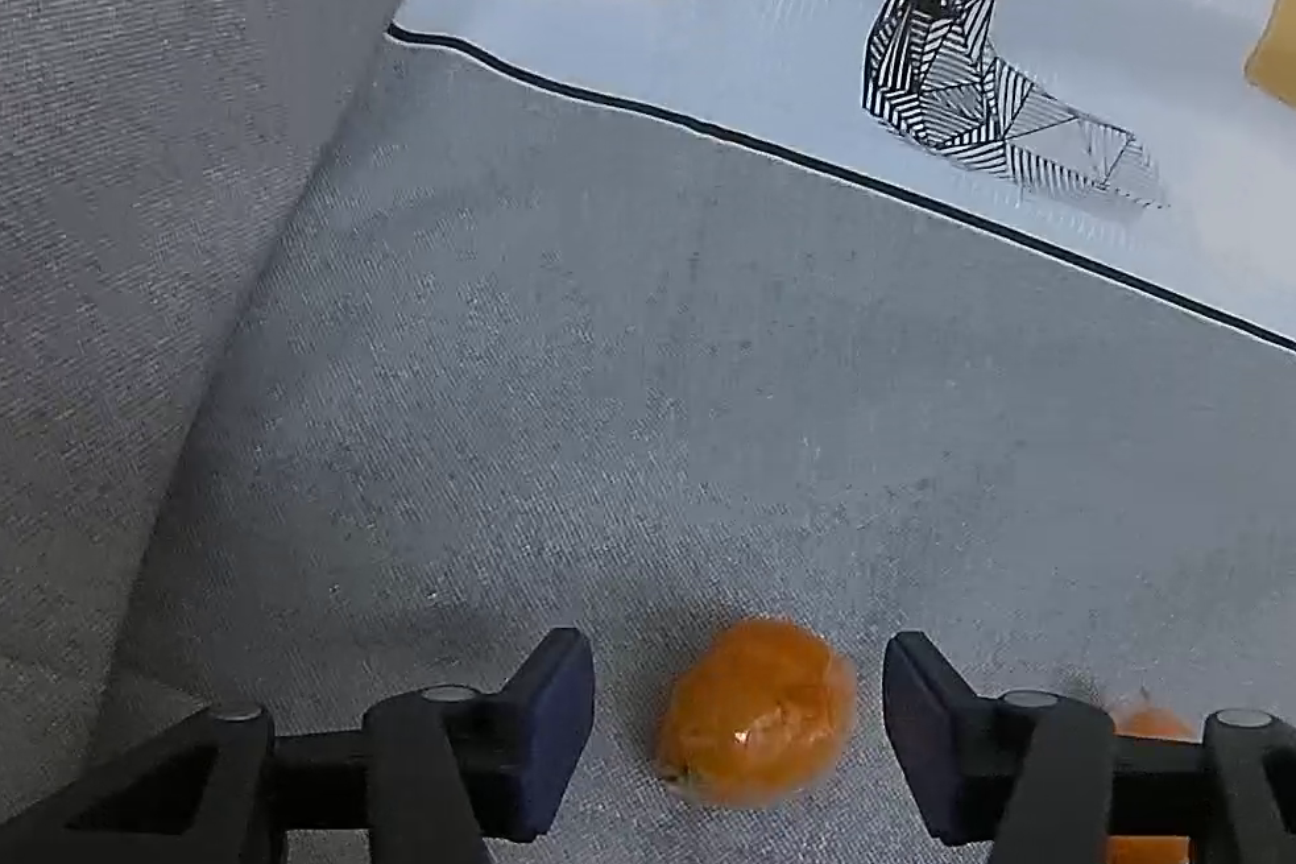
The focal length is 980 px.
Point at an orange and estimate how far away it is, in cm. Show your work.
Pixel: (761, 715)
Endpoints: (717, 803), (802, 628)
Apparent size = sqrt((802 - 717)**2 + (803 - 628)**2) = 195 px
Actual size ~ 4.0 cm
Depth = focal length * actual size / apparent size = 980 * 4.0 / 195 = 20.1 cm
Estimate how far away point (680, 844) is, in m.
0.191
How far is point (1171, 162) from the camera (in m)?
0.357
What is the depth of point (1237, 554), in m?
0.272
